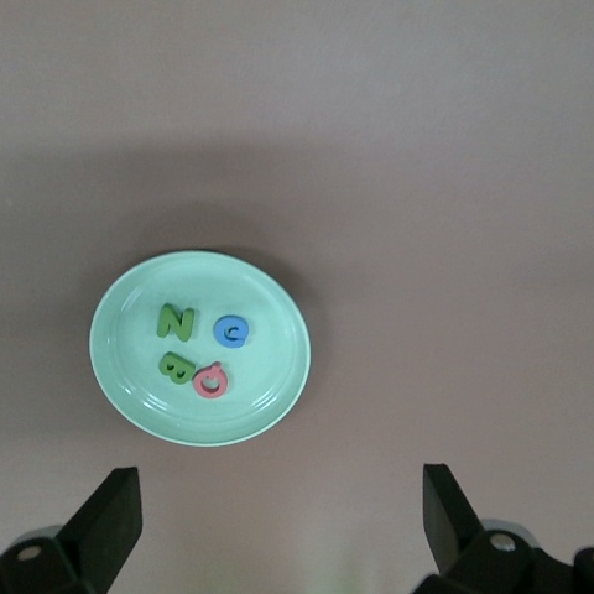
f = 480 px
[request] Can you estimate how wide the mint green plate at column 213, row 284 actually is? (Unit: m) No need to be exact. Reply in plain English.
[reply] The width of the mint green plate at column 213, row 284 is 0.20 meters.
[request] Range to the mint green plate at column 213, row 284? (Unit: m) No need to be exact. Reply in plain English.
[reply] The camera sees the mint green plate at column 213, row 284 at a depth of 0.43 meters.
